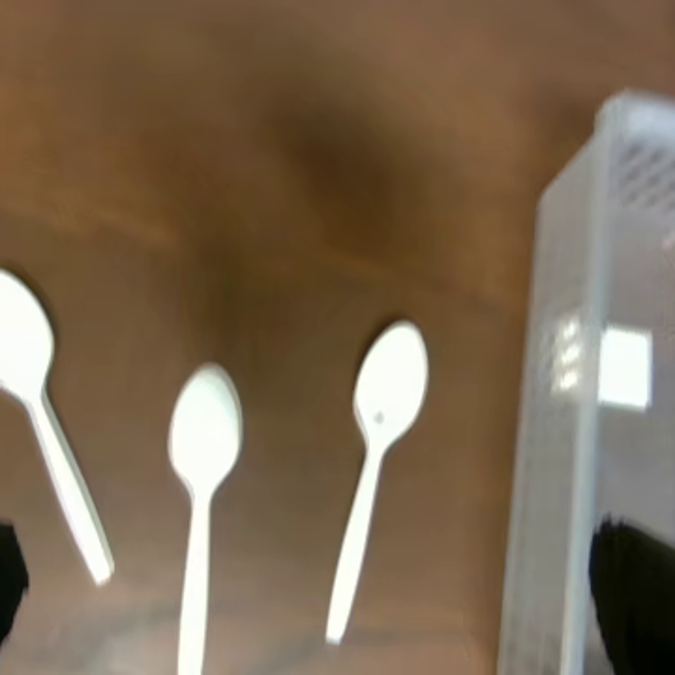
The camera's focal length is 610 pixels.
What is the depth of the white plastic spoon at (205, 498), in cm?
31.9
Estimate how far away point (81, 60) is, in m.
0.368
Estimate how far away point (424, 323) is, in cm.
36.0
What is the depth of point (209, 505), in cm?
32.4
